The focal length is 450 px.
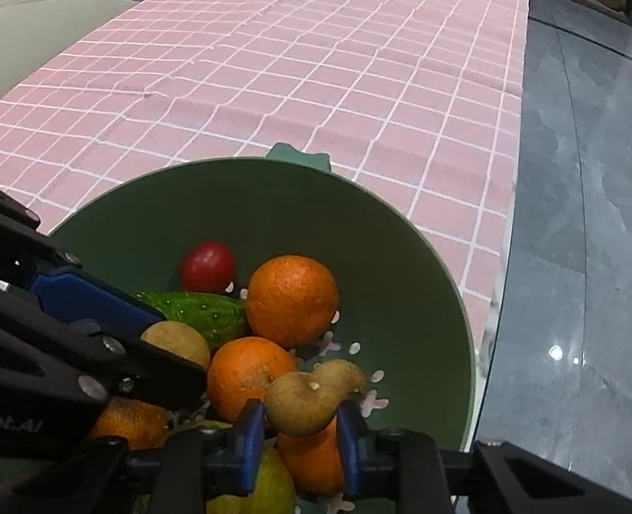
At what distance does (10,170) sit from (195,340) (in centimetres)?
33.5

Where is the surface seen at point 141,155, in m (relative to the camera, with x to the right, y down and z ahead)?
(-0.143, -0.087, 0.350)

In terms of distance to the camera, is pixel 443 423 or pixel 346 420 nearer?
pixel 346 420

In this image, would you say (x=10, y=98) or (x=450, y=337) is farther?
(x=10, y=98)

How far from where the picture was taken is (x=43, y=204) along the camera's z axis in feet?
1.041

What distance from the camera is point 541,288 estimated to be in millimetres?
779

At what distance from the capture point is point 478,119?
15.26 inches

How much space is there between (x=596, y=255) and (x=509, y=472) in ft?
3.100

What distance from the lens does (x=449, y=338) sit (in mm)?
167

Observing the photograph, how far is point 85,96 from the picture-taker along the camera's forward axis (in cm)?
42.5

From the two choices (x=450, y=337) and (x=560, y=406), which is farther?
(x=560, y=406)

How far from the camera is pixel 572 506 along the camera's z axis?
56 mm

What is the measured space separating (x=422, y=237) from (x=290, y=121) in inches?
8.93

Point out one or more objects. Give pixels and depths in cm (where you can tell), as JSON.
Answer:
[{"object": "grey polished floor", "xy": [610, 260], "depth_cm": 82.6}, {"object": "yellow fruit", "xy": [258, 492]}, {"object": "pale sofa", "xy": [43, 33], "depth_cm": 60.3}]

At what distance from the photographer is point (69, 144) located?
0.367m

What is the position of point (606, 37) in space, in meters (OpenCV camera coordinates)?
(1.487, -1.171, 1.768)

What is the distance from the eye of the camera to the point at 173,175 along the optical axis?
0.213m

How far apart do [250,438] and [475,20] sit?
0.653 m
